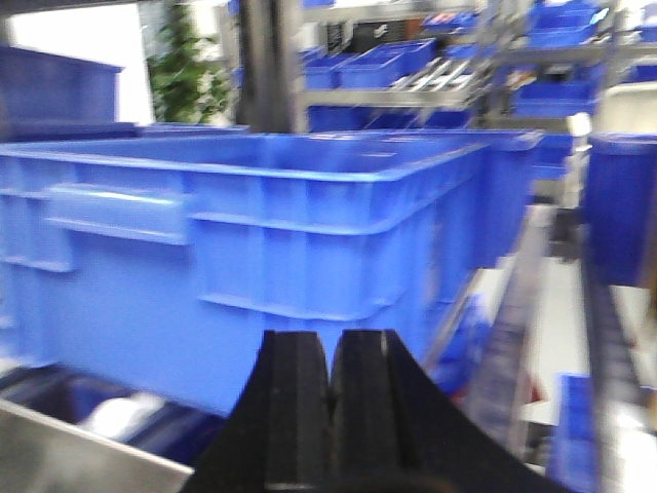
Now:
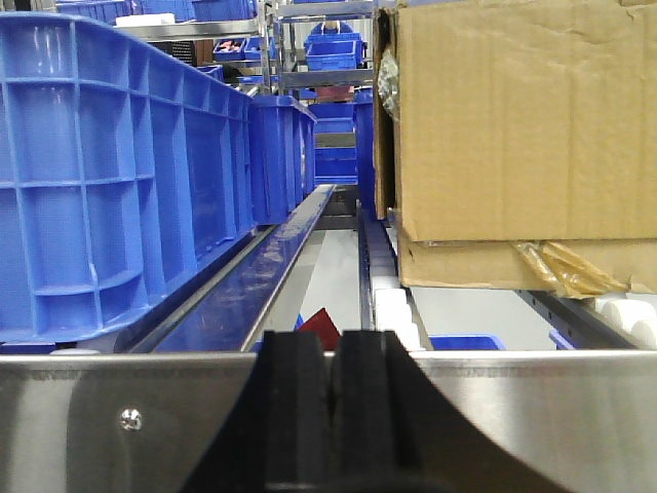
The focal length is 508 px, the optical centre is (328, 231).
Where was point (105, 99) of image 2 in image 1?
[380, 235]
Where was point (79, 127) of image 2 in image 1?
[358, 269]
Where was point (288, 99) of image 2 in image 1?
[525, 140]
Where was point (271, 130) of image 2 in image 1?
[501, 174]
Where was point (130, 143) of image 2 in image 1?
[395, 269]
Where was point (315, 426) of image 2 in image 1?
on the gripper
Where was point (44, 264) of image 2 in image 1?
hidden
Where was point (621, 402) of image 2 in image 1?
out of view
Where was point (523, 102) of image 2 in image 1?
out of view
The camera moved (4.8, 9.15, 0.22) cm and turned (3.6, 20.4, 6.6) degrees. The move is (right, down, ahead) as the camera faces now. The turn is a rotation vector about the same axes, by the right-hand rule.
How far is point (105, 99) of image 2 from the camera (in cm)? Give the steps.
Same point in image 1: (380, 235)
Lens distortion: small
Corrected for the turn = (380, 235) rotated by (-3.6, -20.4, -6.6) degrees = (198, 272)
Disparity in y = 272 - 99 = 173 px
Pixels from centre = 272 - 231 = 41 px
Depth = (focal length · move down - pixels from centre · move ahead) / disparity = (508 · 9.15 - 41 · 0.22) / 173 = (4648.2 - 9.02) / 173 = 4639.18 / 173 = 26.8 cm
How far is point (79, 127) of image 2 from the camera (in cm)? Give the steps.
Same point in image 1: (358, 269)
Lens distortion: small
Corrected for the turn = (358, 269) rotated by (-3.6, -20.4, -6.6) degrees = (179, 311)
Disparity in y = 311 - 127 = 184 px
Pixels from centre = 311 - 231 = 80 px
Depth = (focal length · move down - pixels from centre · move ahead) / disparity = (508 · 9.15 - 80 · 0.22) / 184 = (4648.2 - 17.6) / 184 = 4630.6 / 184 = 25.2 cm
